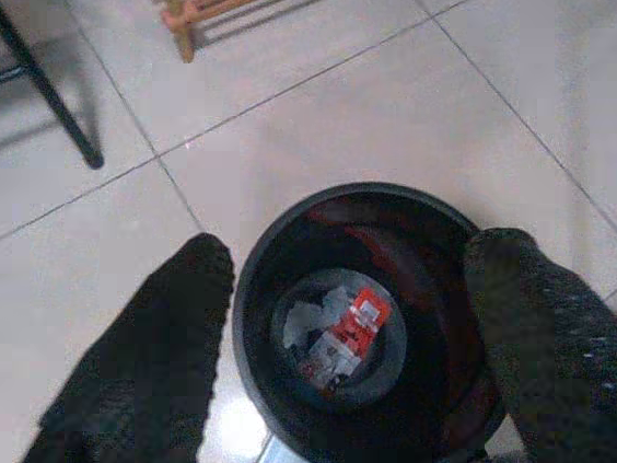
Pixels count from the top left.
depth of the spot at (438,175) (m) = 0.695
camera range to the spot at (166,221) (m) = 0.640
the spot at (289,9) observed depth (m) = 0.752
the spot at (454,135)/the spot at (391,330) closer to camera = spot at (391,330)
measured depth of the spot at (322,176) (m) = 0.679
depth to the spot at (104,154) (m) = 0.657
the spot at (166,221) → the spot at (438,175) length (m) = 0.417
